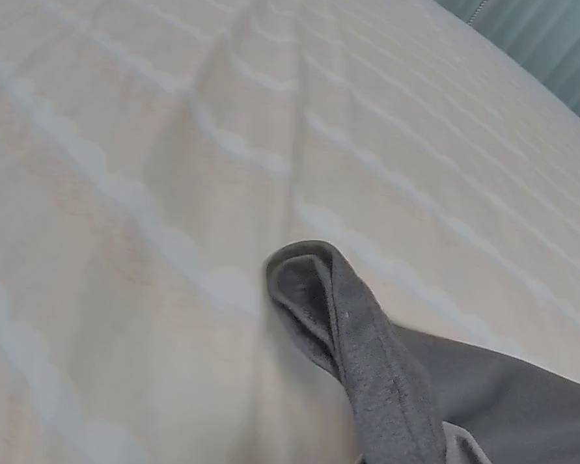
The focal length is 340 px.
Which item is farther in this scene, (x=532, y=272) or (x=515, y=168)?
(x=515, y=168)

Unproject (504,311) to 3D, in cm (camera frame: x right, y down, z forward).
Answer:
(14.0, 5.3, 18.9)

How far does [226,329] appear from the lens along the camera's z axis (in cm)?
14.0

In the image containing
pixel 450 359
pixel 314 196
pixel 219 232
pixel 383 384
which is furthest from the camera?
pixel 314 196

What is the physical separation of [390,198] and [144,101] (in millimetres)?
171

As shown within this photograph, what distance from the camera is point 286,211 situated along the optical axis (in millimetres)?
191

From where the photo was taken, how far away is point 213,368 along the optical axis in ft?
0.42

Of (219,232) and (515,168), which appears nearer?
(219,232)

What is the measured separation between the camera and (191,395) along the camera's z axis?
12.1 cm

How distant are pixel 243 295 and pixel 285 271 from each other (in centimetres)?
2.3

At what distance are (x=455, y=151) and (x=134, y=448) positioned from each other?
33.3cm

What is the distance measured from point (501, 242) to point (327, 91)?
198 millimetres

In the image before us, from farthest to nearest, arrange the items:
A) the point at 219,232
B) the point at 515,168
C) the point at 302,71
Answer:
the point at 515,168 → the point at 302,71 → the point at 219,232

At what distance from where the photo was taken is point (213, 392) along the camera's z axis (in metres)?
0.12

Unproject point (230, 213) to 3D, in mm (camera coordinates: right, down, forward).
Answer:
(-30, -10, 179)

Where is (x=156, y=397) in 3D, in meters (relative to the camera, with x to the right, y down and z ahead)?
(-0.051, 0.057, 0.117)

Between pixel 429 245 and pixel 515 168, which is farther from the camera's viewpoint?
pixel 515 168

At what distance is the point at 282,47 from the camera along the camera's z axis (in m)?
0.31

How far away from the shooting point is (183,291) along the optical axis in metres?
0.15

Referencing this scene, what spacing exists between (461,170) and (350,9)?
14.61 inches

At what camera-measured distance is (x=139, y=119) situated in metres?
0.20

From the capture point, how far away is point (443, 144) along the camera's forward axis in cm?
30.4

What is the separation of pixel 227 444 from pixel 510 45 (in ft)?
5.35
